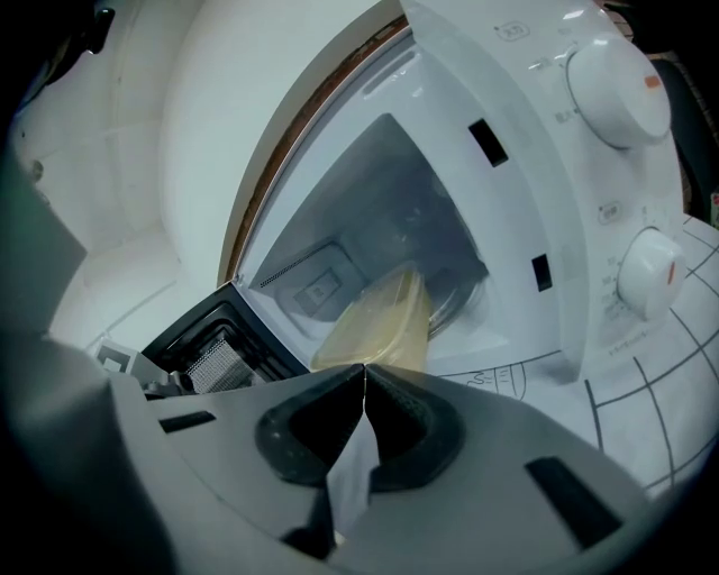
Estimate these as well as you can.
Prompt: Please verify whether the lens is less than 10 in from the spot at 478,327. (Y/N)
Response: Y

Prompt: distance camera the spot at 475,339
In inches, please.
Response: 5.2 in

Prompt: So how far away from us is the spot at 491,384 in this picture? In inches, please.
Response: 4.9 in

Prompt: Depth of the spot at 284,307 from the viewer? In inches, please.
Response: 11.2 in

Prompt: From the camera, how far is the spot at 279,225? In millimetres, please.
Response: 142 mm

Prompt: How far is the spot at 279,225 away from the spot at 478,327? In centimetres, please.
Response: 20.7 cm

